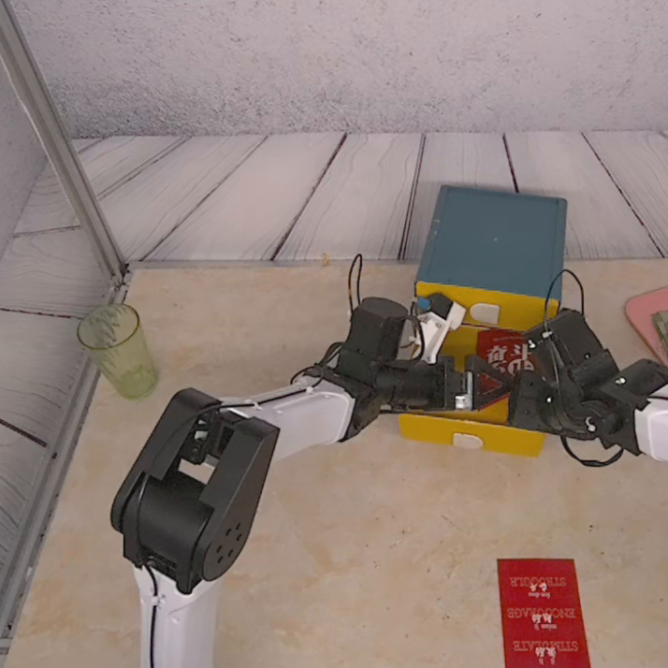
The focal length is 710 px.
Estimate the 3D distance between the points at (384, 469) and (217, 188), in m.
0.535
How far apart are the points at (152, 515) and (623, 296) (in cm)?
87.5
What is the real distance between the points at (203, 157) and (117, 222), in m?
0.216
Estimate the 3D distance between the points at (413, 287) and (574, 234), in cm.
43.9
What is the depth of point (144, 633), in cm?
59.4
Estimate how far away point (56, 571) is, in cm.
90.0
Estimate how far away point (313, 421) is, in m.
0.669
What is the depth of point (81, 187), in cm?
112.2
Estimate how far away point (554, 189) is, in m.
1.164
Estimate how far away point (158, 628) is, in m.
0.578
